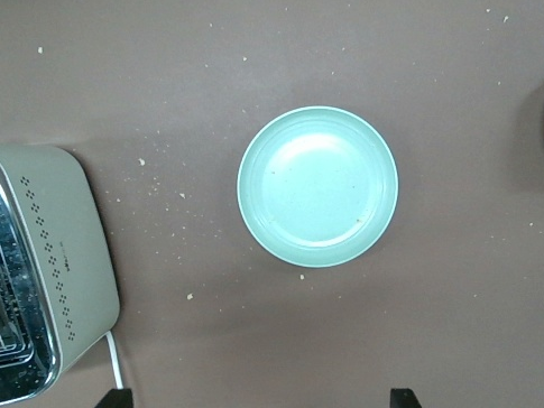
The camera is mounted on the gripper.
### What's the camera depth reading for the spot at [432, 11]? Answer in a sentence.
Its depth is about 54.0 cm.

### Between the spot at [114, 397] and the spot at [111, 5], what's closest to the camera? Answer in a sentence.
It looks like the spot at [114, 397] is nearer.

### Which of the two, the spot at [259, 358] or the spot at [0, 387], is further from the camera? Answer in a sentence.
The spot at [259, 358], it's more distant.

### Distance of the spot at [141, 396] from the lens? Tell me briefly.
Estimated at 59.6 cm.

### What's the distance to the spot at [389, 326] from the camera position? Tell me briefly.
57.9 cm, roughly.

### Could you tell me how far apart the spot at [141, 396] and the spot at [0, 387] really are? Tell me briefly.
Straight line: 22.6 cm.

### Can you measure the spot at [389, 326] to the spot at [111, 5]? Answer in a sentence.
That's roughly 54.2 cm.

